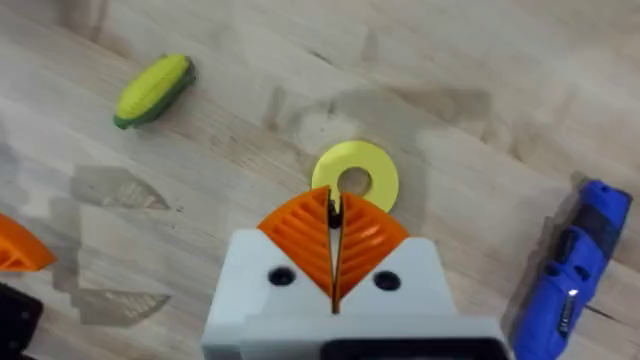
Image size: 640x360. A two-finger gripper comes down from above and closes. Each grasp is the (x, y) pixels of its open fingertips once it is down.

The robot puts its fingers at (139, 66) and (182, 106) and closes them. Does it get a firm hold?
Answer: Yes

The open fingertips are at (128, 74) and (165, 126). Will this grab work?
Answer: Yes

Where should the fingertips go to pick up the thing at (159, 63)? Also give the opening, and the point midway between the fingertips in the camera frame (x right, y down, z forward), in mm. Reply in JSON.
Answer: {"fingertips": [[135, 72], [176, 112]], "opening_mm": 56, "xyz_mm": [-171, -83, 372]}

